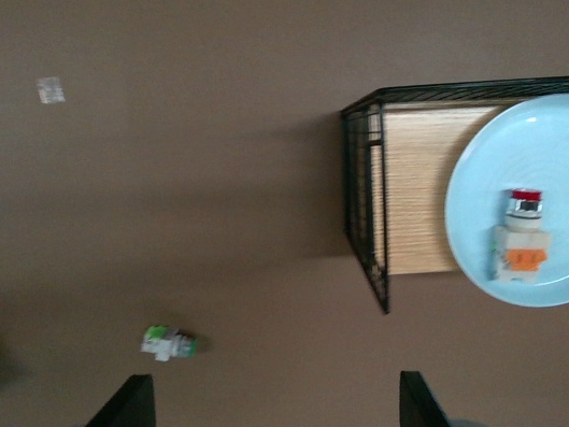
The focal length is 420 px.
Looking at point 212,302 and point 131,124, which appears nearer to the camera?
point 131,124

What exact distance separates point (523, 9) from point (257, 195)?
387mm

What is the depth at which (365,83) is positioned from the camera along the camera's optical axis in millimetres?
503

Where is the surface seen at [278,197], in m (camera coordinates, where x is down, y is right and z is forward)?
(-0.020, -0.008, 0.534)

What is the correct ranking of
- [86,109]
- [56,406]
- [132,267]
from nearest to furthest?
[86,109] < [132,267] < [56,406]

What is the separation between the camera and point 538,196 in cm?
34.5

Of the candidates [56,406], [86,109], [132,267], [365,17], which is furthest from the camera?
[56,406]

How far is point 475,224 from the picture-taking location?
36.2 centimetres

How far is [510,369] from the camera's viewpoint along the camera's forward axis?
0.572 meters

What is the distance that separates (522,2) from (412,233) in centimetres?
33.4

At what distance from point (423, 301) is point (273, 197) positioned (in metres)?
0.248

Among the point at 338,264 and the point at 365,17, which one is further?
the point at 338,264

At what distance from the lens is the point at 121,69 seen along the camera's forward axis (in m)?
0.509

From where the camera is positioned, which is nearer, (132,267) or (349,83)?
(349,83)

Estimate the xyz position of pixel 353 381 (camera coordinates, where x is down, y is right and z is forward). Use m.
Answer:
(0.240, 0.098, 0.583)

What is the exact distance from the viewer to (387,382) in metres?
0.582

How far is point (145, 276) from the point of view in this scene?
56.2cm

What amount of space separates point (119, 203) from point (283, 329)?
27.2 cm

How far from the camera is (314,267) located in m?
0.552

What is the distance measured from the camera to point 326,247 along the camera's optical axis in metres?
0.546

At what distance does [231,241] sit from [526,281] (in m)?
0.343

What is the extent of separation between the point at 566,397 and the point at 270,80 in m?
0.611

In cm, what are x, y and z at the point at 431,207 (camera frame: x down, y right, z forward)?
(-0.6, 12.9, 35.8)
